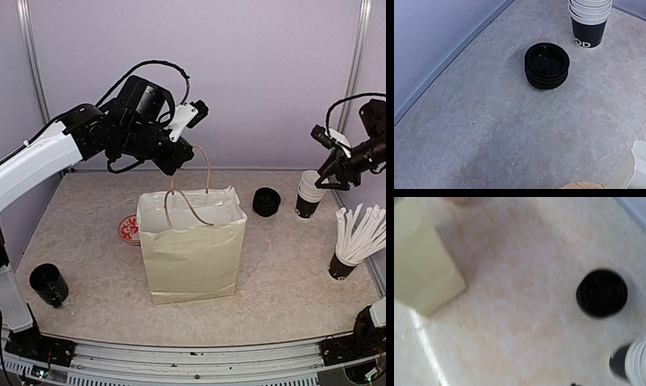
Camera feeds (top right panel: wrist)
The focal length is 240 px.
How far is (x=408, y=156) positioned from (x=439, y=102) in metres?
0.145

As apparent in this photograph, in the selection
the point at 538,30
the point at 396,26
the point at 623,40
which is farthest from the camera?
the point at 538,30

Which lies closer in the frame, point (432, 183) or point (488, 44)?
point (432, 183)

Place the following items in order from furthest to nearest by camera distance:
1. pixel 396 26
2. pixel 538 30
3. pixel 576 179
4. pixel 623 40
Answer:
pixel 538 30 → pixel 623 40 → pixel 396 26 → pixel 576 179

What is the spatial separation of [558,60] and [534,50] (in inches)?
2.12

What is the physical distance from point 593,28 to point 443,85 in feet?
1.203

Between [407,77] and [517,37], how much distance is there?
0.291 metres

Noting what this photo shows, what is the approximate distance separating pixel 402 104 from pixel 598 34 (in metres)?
0.496

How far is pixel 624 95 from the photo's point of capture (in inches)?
18.56

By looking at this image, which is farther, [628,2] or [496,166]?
[628,2]

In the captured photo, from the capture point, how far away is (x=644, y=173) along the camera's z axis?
23.1cm

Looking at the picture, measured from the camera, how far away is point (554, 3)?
650 millimetres

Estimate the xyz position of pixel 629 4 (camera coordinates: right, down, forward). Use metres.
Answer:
(0.332, -0.275, 0.641)

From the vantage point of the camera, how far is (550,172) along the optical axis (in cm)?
41.7

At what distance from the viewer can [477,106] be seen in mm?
514

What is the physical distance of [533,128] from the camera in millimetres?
467

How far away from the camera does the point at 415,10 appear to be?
47.5 cm

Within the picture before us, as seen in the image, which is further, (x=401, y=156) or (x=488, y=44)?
(x=488, y=44)

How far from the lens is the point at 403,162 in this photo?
471 millimetres

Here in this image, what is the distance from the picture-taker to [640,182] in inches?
9.72

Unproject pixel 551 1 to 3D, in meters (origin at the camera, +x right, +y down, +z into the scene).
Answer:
(0.093, -0.272, 0.658)

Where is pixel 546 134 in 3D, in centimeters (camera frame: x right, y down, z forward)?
(5.2, 7.7, 45.6)

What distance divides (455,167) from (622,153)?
12.74 inches
